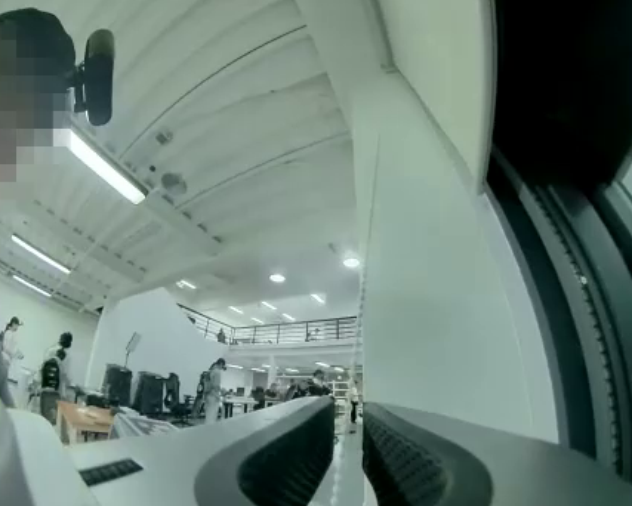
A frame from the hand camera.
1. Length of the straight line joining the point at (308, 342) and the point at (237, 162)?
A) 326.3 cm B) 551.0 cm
A
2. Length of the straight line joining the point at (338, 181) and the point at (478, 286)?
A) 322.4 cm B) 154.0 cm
B
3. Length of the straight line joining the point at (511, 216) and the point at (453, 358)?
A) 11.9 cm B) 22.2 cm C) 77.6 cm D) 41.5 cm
B
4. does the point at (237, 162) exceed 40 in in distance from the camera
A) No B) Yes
B
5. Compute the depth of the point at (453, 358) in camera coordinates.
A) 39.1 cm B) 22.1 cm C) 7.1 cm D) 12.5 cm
B
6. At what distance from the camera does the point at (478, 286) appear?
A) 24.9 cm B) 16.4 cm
A
